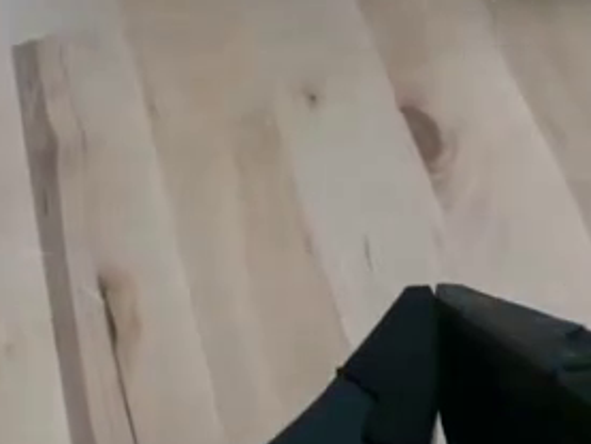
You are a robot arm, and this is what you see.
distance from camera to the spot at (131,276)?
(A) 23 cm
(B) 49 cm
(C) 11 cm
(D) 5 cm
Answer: A
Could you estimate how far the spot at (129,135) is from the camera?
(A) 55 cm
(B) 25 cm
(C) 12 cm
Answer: B
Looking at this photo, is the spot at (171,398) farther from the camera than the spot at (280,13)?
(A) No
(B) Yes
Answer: A
